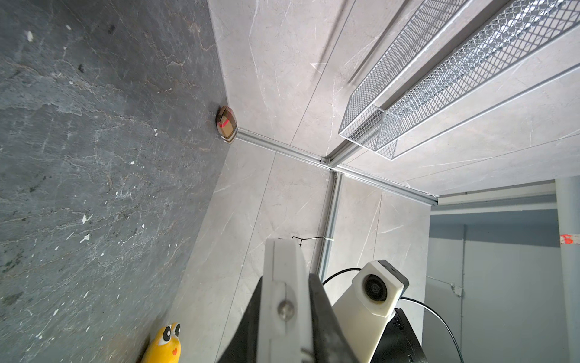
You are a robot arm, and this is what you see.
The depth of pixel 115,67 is 19.8 cm.
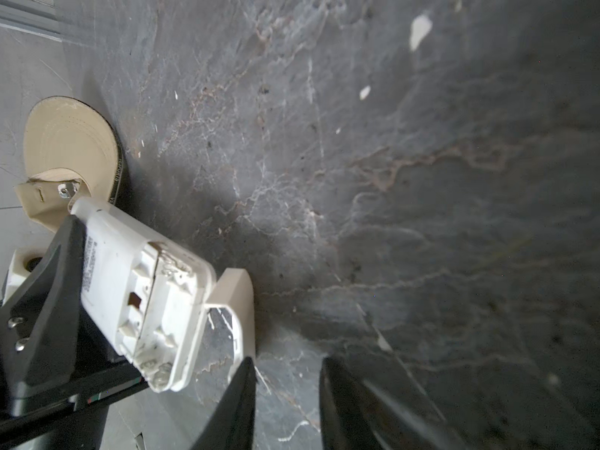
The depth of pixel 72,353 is 12.6 cm.
